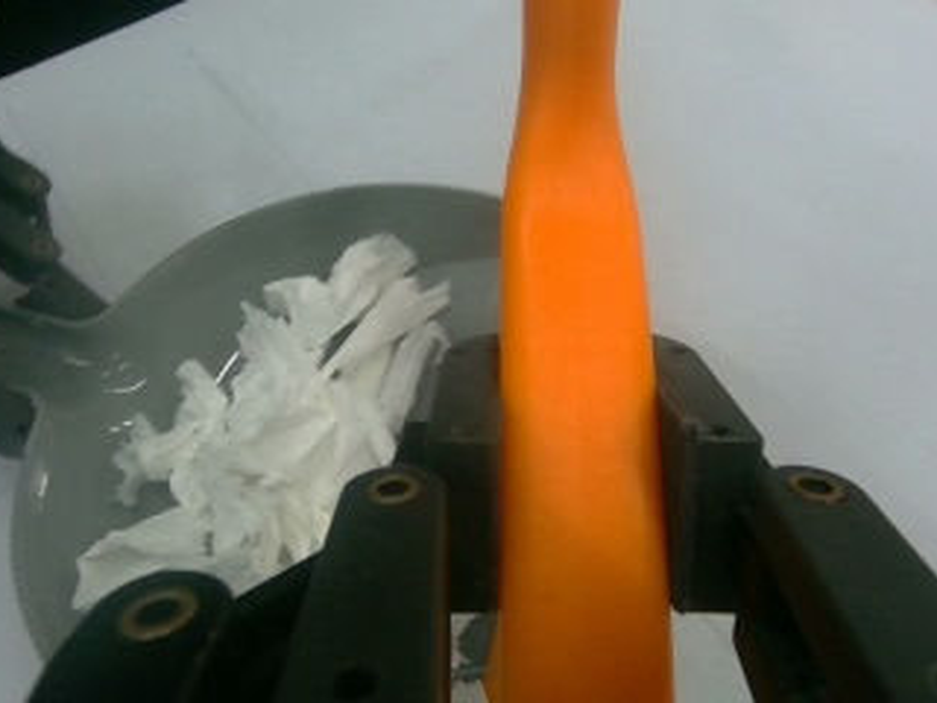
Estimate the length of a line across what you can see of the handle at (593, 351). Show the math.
True size ~ 2.1 cm
Edges: (502, 351), (651, 351)
Size in pixels = 651 - 502 = 149 px
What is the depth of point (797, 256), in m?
0.240
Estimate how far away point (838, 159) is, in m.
0.264
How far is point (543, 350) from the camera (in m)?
0.091
